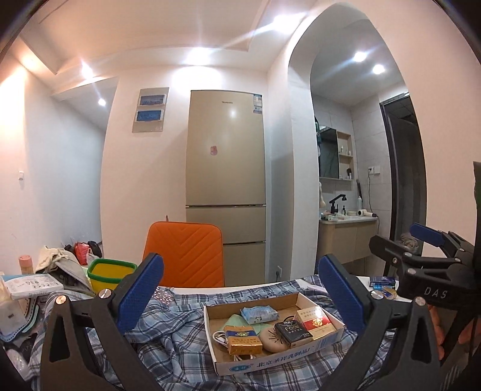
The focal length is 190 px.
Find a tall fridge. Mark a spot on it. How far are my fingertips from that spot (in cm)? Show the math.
Where the fingertips would meet: at (239, 248), depth ~ 13.1 cm
Tall fridge: at (226, 162), depth ~ 116.6 cm
Forward = object depth - fingertip depth = 116.6 - 13.1 = 103.5 cm
Right of the fingertips ~ -8.5 cm
Down from the fingertips ~ -28.1 cm
Straight-line distance = sqrt(forward**2 + right**2 + down**2) = sqrt(103.5**2 + (-8.5)**2 + (-28.1)**2) = 107.6 cm
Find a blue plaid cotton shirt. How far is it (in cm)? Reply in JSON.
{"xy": [169, 338], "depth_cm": 25.0}
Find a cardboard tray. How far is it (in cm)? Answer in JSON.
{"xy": [216, 315], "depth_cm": 36.1}
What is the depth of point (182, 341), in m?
0.27
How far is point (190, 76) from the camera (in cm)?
158.8
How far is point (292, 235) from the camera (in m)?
1.36
